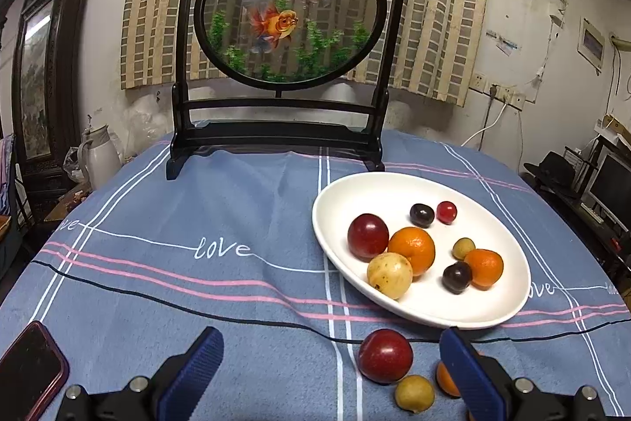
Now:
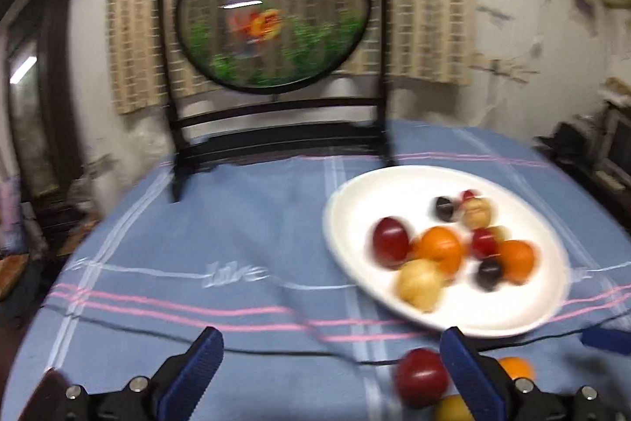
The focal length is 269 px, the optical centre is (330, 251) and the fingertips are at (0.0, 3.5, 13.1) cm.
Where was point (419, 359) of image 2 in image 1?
[385, 339]
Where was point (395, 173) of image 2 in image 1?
[381, 177]
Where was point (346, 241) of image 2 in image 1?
[329, 231]
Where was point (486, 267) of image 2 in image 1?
[453, 269]
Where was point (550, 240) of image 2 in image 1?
[516, 255]
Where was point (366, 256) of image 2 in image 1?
[345, 246]
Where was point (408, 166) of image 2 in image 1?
[393, 173]
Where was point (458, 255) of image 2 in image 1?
[430, 256]
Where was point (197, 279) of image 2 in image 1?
[187, 250]
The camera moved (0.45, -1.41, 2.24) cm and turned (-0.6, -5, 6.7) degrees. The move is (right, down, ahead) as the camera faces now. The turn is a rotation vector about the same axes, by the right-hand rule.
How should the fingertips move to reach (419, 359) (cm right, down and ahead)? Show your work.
Match in image 1: (385, 339)
Lens distortion: too large to triangulate
Estimated depth: about 14.3 cm
Right of the camera: about 5.3 cm
Down from the camera: about 6.3 cm
Offset = (right, down, depth) - fingertips = (5.3, 6.3, 14.3) - (0.0, 3.5, 13.1) = (5.3, 2.8, 1.2) cm
Would the fingertips close on that exact spot? no
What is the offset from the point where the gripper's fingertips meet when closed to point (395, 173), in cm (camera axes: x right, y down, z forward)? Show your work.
Match in image 1: (381, 177)
Lens distortion: small
With the camera's turn undone = (381, 177) rotated by (0.6, 5, -6.7) degrees = (396, 166)
Parallax in y = 166 - 173 = -7 px, too small to triangulate
Estimated depth: about 32.3 cm
Right of the camera: about 8.2 cm
Down from the camera: about -9.9 cm
Offset = (right, down, depth) - fingertips = (8.2, -9.9, 32.3) - (0.0, 3.5, 13.1) = (8.2, -13.4, 19.2) cm
Would the fingertips close on that exact spot? no
